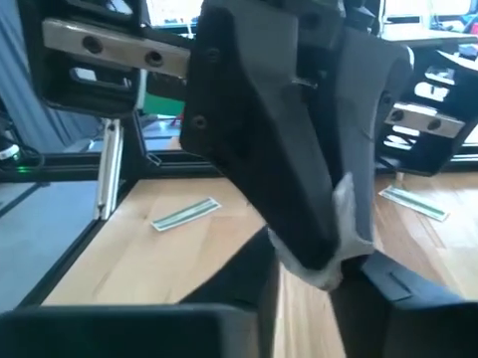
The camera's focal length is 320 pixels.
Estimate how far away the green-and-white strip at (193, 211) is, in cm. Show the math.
Real size ≈ 8.8 cm
Endpoints: (155, 227), (217, 202)
Apparent size = √((217 - 155)² + (227 - 202)²) = 67 px
Distance from the camera = focal length · real size / apparent size = 320 · 8.8 / 67 = 42.0 cm
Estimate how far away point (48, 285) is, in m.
0.328
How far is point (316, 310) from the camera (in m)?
0.291
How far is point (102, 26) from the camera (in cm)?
11.2
